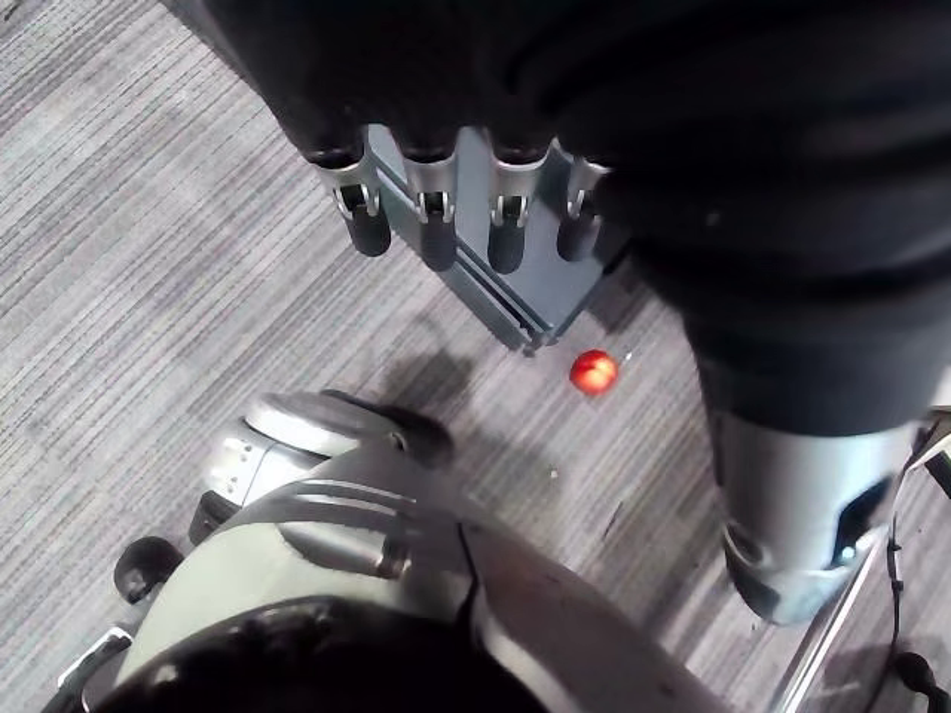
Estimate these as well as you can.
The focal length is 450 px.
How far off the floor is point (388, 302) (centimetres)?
0.0cm.
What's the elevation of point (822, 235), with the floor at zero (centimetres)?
54.7cm.
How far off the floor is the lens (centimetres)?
59.1cm.
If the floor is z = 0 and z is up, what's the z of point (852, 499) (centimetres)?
52.5cm.
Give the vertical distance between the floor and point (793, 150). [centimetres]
55.0cm.
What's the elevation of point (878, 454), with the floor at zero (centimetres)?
53.2cm.
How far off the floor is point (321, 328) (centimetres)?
0.0cm.
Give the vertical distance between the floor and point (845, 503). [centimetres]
52.4cm.
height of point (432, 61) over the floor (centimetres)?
52.3cm.
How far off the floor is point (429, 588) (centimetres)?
43.1cm.
